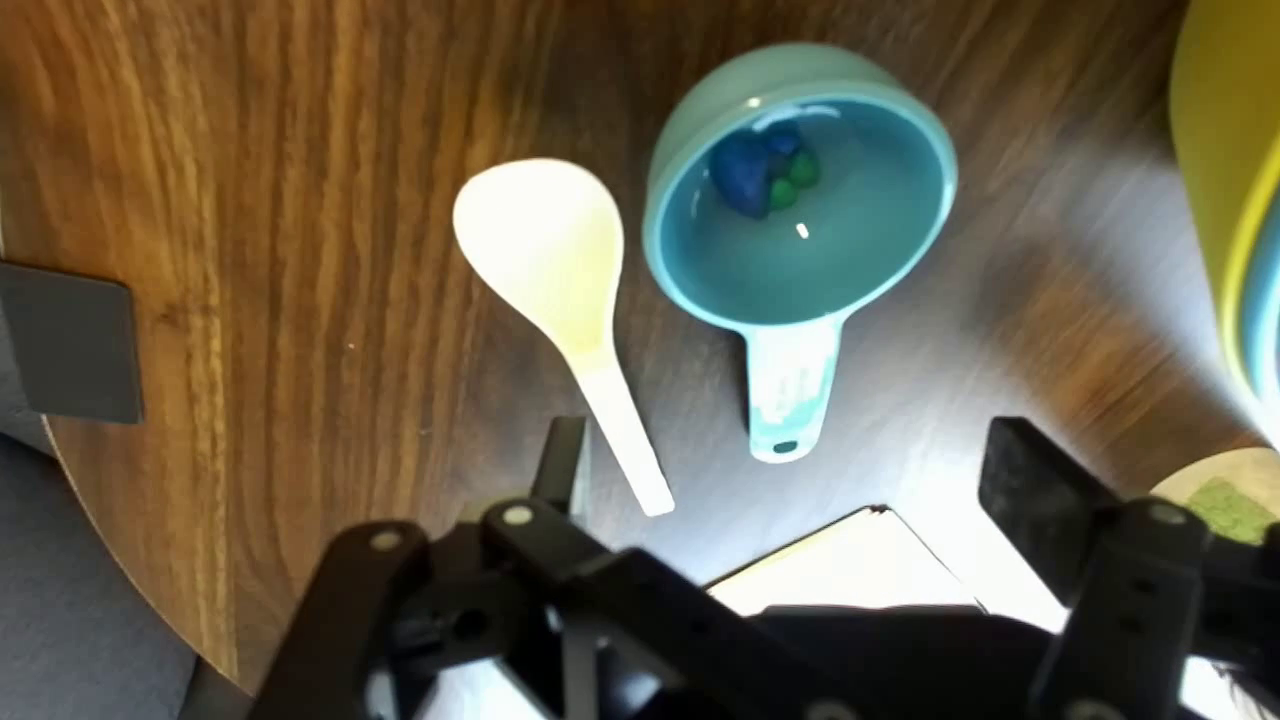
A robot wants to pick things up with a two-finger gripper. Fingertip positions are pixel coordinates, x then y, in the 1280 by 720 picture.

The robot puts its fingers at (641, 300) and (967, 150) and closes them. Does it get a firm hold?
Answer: Yes

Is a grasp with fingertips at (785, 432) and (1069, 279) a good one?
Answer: No

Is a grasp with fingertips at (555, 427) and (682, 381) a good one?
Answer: Yes

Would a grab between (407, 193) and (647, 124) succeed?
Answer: No

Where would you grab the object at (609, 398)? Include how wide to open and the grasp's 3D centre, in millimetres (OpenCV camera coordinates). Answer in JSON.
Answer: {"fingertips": [[539, 378], [664, 357]], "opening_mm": 36, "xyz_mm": [-12, 1, 209]}

